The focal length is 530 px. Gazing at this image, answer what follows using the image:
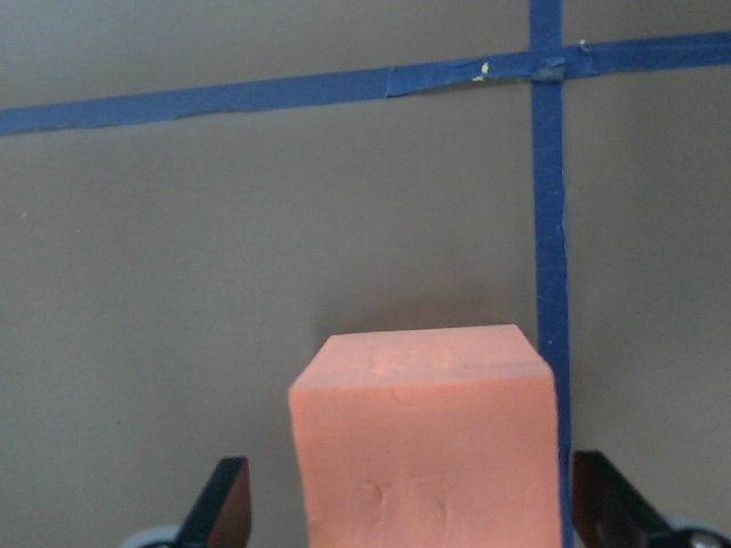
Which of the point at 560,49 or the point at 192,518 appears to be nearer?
the point at 192,518

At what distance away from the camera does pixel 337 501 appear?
126 millimetres

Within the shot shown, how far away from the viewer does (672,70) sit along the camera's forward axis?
16.4cm

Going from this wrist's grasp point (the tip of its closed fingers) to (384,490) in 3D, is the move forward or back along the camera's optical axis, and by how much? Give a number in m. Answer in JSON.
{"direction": "back", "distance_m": 0.036}

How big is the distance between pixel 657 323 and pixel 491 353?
7.0 cm

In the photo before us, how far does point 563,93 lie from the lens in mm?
168

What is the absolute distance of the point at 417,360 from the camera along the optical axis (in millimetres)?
137

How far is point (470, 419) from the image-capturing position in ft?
0.393

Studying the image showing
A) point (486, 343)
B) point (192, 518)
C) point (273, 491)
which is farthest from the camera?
point (273, 491)

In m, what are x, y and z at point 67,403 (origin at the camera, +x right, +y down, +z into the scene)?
(-0.112, 0.048, 0.199)

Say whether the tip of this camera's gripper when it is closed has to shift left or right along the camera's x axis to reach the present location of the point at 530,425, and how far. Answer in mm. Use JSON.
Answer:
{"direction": "right", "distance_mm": 24}

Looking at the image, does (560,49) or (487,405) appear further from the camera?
(560,49)

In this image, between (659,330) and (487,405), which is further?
(659,330)

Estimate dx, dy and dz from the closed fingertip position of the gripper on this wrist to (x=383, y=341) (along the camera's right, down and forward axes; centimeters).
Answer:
(-0.7, -3.7, 0.4)

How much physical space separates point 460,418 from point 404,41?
120 mm

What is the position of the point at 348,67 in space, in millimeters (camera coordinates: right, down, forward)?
(-6, -69, 175)

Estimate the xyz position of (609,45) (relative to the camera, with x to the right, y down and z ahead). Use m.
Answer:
(0.076, -0.072, 0.165)

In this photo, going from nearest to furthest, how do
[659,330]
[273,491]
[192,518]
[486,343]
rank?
[192,518]
[486,343]
[659,330]
[273,491]

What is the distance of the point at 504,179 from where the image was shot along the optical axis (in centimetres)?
17.3

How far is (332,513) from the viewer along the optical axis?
4.97 inches

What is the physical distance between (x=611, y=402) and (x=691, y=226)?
62 millimetres

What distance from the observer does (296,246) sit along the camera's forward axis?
18.3cm

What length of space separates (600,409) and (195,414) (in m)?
0.141

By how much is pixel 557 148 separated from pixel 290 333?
0.109 m

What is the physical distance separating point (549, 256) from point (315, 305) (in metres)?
0.080

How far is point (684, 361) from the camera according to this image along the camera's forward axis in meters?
0.172

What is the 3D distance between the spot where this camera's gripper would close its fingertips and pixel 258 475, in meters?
0.063
